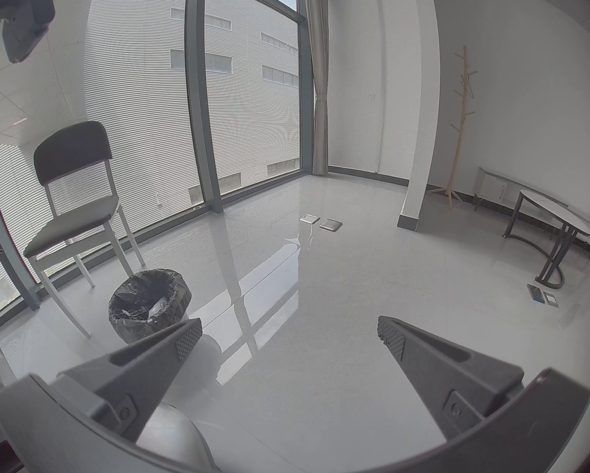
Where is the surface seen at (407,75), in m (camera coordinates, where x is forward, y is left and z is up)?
(1.508, -1.307, 1.797)

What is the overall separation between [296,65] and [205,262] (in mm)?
2448

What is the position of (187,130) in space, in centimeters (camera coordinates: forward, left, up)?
(115.8, 81.1, 79.3)

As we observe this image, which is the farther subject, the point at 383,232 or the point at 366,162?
the point at 366,162

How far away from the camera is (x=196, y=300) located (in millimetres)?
725

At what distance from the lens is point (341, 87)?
6.453ft

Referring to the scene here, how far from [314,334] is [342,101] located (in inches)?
102.26

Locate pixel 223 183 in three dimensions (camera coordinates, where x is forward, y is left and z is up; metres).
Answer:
(1.577, 0.641, 0.477)

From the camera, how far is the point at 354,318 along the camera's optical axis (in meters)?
0.670

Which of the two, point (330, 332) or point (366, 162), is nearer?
point (330, 332)

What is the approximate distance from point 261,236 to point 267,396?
86.2cm

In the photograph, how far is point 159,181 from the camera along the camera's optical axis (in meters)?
1.119

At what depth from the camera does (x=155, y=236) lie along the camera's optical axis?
3.723ft

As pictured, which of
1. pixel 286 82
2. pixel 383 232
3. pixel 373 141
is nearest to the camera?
pixel 383 232

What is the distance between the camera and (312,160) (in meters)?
2.391

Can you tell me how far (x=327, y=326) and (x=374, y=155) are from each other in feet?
7.485

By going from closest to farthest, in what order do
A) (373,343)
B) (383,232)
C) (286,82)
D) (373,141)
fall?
(373,343) → (383,232) → (286,82) → (373,141)

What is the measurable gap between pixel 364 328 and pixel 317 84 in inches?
98.56

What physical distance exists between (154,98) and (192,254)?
1.088 m

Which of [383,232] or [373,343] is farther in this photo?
[383,232]

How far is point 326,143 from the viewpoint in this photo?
223.9cm

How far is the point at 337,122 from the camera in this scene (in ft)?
7.357

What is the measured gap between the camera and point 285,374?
500mm
